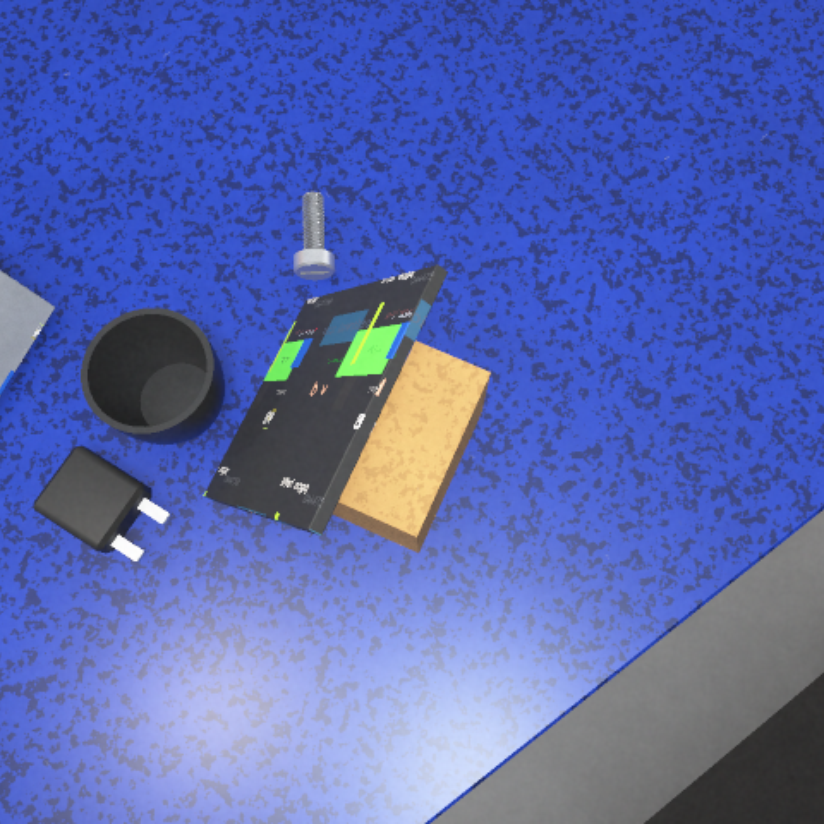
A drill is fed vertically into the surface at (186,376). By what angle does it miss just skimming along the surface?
Approximately 90°
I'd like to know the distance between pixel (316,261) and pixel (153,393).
Approximately 4 in
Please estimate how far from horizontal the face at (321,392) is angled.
Approximately 55°
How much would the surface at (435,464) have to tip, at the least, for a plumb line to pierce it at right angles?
Approximately 1°
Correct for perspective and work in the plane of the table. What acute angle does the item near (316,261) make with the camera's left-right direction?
Approximately 87°
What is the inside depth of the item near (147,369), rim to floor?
Approximately 2 in
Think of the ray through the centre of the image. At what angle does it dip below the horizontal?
Approximately 75°
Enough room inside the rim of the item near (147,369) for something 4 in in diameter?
Nope
